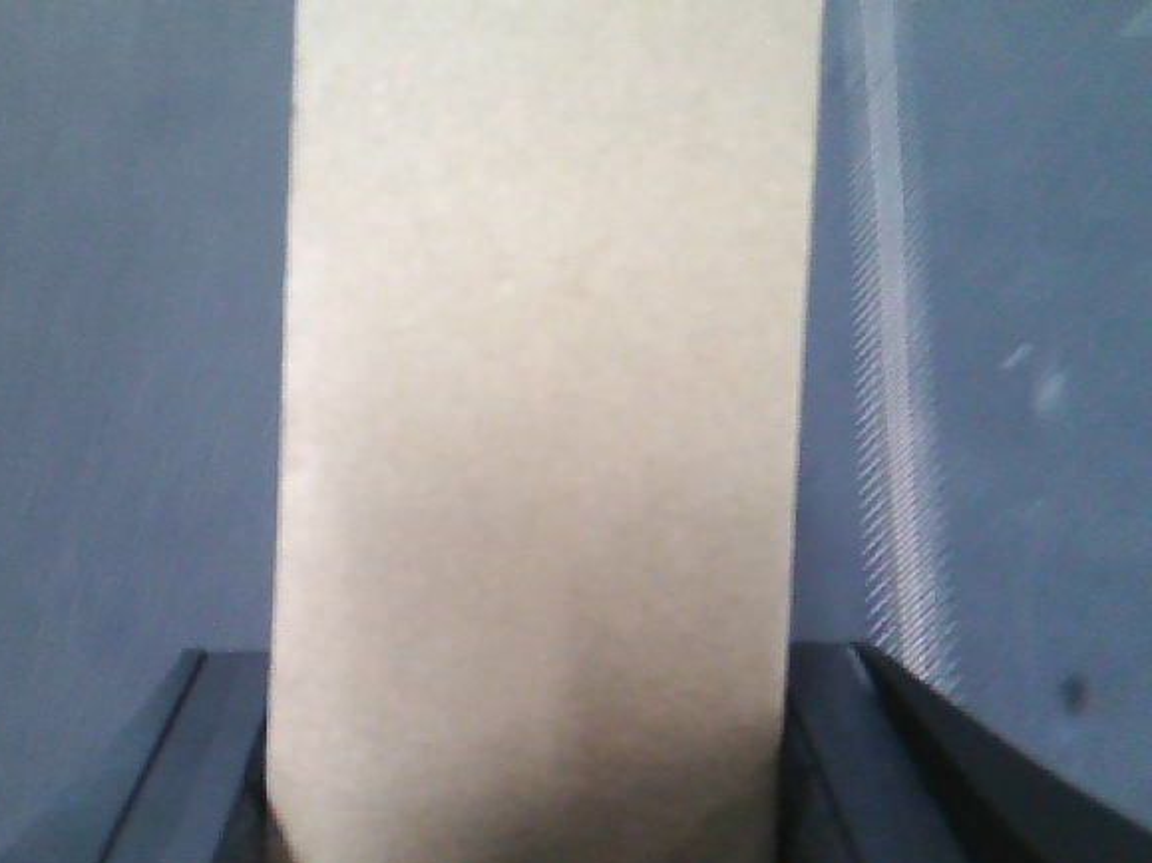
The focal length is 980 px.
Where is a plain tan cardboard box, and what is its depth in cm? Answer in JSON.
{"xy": [548, 193], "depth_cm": 8.1}
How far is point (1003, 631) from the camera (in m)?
0.384
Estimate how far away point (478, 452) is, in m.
0.082
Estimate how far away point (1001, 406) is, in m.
0.441
